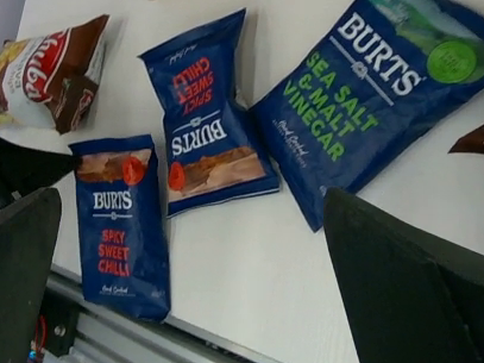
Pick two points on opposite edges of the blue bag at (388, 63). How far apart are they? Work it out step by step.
Physical size ~ 18.5 cm
Endpoints: (274, 155), (462, 6)
Apparent size = sqrt((462 - 274)**2 + (155 - 6)**2) = 240 px
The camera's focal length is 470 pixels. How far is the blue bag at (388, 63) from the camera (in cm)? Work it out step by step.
Distance from the camera = focal length * physical size / apparent size = 470 * 18.5 / 240 = 36.2 cm
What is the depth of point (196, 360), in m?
0.45
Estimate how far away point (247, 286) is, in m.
0.42
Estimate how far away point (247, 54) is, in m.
0.48
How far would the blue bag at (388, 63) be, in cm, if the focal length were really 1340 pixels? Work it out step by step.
Distance from the camera = focal length * physical size / apparent size = 1340 * 18.5 / 240 = 103.3 cm
